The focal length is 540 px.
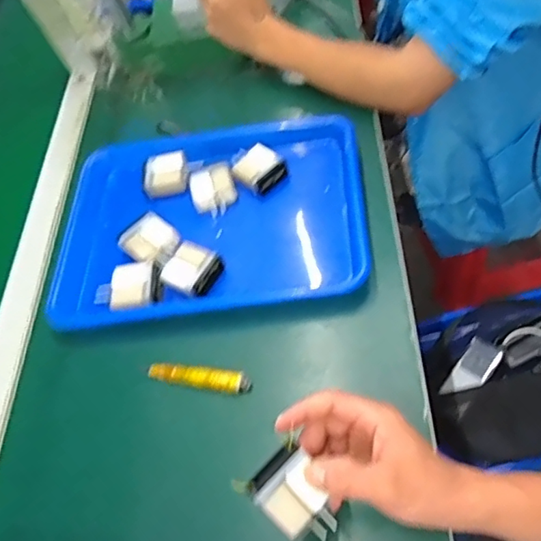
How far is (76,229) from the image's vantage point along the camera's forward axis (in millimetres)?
654

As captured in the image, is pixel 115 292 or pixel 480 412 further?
pixel 480 412

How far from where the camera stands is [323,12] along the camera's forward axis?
0.722m

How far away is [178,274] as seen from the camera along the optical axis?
582mm

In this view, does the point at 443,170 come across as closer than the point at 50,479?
No

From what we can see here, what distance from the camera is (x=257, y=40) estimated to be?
2.354 ft

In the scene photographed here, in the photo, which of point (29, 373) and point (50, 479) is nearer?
point (50, 479)

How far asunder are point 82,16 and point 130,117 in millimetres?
154

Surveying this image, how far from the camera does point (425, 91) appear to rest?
0.628m

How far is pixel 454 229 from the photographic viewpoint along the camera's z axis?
3.076ft

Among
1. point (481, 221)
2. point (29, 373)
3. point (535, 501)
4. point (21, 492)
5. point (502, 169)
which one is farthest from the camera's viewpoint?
point (481, 221)

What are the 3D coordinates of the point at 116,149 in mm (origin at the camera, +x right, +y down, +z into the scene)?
(-188, -152, 713)

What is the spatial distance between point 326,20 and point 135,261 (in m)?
0.415

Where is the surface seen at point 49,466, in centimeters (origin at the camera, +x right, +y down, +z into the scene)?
(-19.7, 17.8, 53.2)

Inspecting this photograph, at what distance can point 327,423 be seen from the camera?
0.423 m

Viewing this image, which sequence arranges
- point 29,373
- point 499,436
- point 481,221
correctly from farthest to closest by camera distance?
point 481,221
point 499,436
point 29,373

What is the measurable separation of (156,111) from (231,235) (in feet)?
1.043

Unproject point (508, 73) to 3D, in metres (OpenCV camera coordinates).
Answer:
(0.332, -0.277, 0.712)

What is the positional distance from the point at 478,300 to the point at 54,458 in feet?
3.250

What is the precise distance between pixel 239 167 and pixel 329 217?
0.412ft

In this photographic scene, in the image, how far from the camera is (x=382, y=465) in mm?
375

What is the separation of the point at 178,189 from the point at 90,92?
27.7 cm

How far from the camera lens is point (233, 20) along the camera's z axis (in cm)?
72.6
